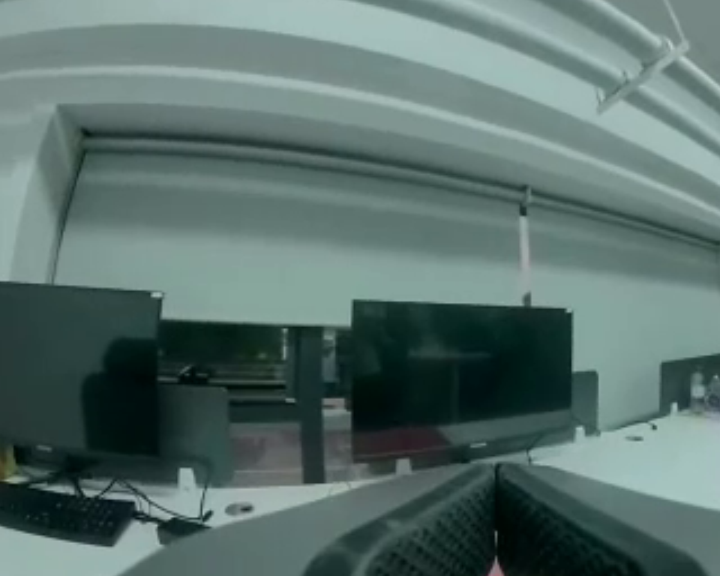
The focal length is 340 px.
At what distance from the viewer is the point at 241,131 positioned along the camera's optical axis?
3.847 ft

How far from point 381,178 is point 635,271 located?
140.4 cm

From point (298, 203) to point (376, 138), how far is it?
0.351 meters

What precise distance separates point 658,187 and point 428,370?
5.240 feet

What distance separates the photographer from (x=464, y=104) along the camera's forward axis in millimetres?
1157

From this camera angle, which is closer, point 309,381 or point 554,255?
point 309,381

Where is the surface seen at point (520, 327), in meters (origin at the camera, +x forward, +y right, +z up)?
(0.823, 0.413, -0.105)

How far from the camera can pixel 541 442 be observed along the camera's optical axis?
0.911m

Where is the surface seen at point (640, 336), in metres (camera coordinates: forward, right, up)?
(1.347, 1.410, -0.256)

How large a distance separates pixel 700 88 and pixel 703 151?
0.945 metres

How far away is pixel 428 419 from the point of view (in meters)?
0.770

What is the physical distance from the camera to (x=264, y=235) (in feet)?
3.990

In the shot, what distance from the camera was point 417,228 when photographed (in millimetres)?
1285

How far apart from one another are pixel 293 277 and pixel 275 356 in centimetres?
30.9

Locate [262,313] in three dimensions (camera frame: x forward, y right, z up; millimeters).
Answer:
(1169, -318, -82)

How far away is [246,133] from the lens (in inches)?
46.62

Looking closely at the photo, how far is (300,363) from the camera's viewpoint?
1211 millimetres

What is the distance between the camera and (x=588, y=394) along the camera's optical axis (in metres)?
0.961

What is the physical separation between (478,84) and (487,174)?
14.19 inches

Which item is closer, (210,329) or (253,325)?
(253,325)

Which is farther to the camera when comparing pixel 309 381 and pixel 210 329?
pixel 210 329
